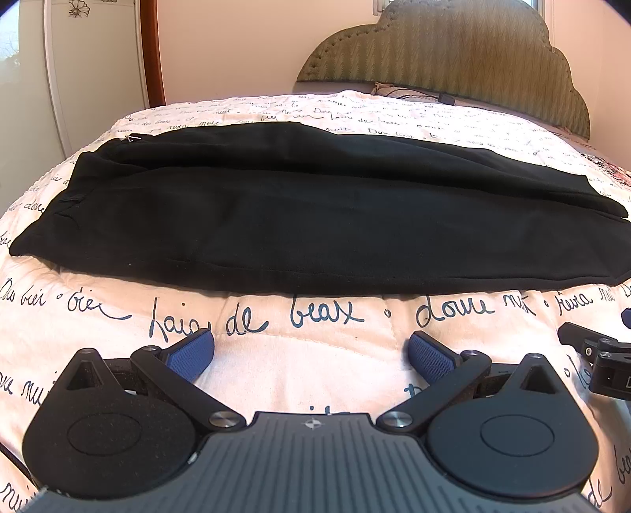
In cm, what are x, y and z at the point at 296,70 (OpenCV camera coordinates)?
(-8.4, -104.9, 132.0)

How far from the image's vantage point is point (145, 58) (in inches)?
44.57

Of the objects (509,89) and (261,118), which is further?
(509,89)

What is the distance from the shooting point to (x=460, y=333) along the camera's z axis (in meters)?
0.115

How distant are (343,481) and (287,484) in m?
0.010

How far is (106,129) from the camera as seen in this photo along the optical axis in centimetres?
97.3

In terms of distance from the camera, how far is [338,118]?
0.502 m

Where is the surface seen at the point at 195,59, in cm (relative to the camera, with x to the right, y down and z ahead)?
(-64.6, -114.4, 123.4)

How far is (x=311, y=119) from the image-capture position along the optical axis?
19.03 inches

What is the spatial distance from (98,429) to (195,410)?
26 mm

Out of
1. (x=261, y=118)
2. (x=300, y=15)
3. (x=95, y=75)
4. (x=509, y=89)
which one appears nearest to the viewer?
(x=261, y=118)

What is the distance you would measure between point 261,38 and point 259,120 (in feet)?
3.934

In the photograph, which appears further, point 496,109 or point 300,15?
point 496,109

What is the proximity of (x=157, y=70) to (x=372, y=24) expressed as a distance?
1208 millimetres

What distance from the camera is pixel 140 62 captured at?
111.7 centimetres

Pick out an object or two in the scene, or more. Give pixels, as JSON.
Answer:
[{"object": "black pants", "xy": [316, 221]}, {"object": "bed", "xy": [316, 355]}]

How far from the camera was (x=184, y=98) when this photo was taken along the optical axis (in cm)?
138.6

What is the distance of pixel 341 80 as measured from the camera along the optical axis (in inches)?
52.76
